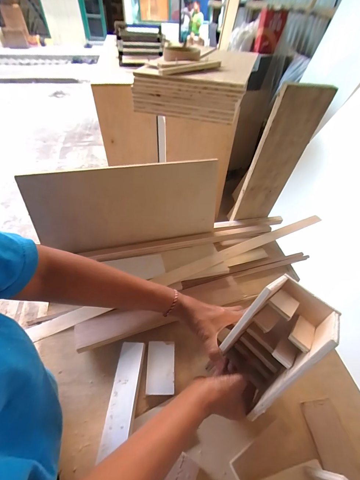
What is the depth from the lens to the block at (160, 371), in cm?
38.6
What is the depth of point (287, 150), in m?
0.490
